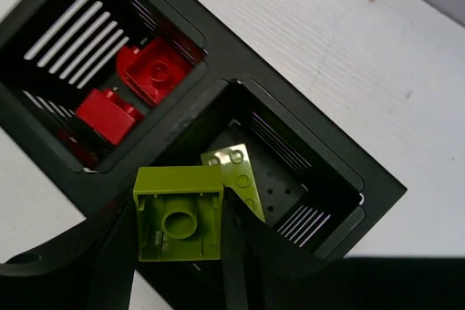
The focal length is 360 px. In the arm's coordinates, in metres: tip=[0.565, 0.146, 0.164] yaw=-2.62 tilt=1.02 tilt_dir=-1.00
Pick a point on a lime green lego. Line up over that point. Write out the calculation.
Lime green lego: at (179, 199)
Going straight down, the gripper lands at: (181, 194)
Error right in the picture: about 0.002 m
Error up in the picture: about -0.002 m
Picture right, in the arm's axes = (cos(yaw), sin(yaw)) = (cos(-2.62), sin(-2.62)) = (-0.867, -0.498)
Picture up, in the arm's axes = (-sin(yaw), cos(yaw)) = (0.498, -0.867)
Move = error right * picture right + error up * picture up = 0.002 * (-0.867, -0.498) + (-0.002) * (0.498, -0.867) = (-0.003, 0.001) m
Goal = tip + move = (0.565, 0.146) + (-0.003, 0.001) = (0.562, 0.147) m
Distance to move = sqrt((-0.003)^2 + 0.001^2) = 0.003 m
Lined up before moving (within 0.02 m)? 0.003 < 0.02, so yes
